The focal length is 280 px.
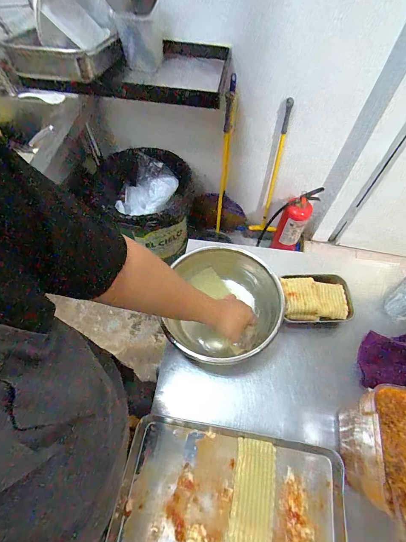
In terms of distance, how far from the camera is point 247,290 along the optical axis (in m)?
0.67

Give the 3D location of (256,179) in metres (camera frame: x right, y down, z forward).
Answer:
(0.280, -0.475, 1.438)

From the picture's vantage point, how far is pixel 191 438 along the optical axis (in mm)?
545

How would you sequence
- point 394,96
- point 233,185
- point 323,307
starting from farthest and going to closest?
point 233,185 > point 394,96 > point 323,307

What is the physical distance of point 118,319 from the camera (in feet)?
4.74

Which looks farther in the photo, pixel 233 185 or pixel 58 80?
pixel 233 185

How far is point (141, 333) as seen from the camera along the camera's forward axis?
1409mm

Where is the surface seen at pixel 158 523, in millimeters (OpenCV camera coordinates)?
(-79, 449, 480)

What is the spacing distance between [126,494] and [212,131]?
132.7 cm

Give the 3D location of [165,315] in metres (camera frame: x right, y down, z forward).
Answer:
(-0.067, 0.080, 0.498)

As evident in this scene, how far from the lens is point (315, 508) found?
48.2 centimetres

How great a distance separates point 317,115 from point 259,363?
91.5 centimetres

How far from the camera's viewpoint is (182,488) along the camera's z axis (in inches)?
19.98

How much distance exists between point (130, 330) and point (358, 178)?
1.33m

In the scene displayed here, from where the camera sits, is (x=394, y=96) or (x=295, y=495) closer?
(x=295, y=495)

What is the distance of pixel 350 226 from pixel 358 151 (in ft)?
1.25

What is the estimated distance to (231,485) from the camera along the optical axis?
50.7 cm

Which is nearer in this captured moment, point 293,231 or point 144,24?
point 144,24

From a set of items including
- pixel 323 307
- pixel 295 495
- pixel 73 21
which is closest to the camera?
pixel 295 495

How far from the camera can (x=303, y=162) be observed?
48.90 inches

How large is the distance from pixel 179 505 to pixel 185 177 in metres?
1.22

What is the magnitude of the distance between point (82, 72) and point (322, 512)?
1.16 metres

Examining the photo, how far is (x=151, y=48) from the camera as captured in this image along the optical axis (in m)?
0.90
